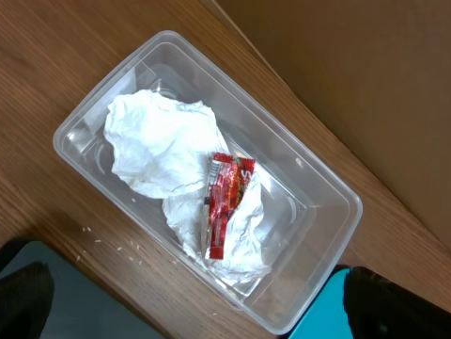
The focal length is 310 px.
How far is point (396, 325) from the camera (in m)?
0.07
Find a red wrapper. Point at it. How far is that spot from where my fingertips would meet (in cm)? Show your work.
Where the fingertips would meet: pixel (197, 278), depth ≈ 9.5 cm
Red wrapper: pixel (231, 169), depth ≈ 39.9 cm
Ahead = object depth - fingertip depth = 39.9 - 9.5 = 30.4 cm
Right of the fingertips ≈ 4.1 cm
Down from the fingertips ≈ -3.4 cm
Total distance = √(ahead² + right² + down²) = √(30.4² + 4.1² + (-3.4)²) = 30.9 cm
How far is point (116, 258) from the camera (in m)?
0.39
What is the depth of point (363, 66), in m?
0.37
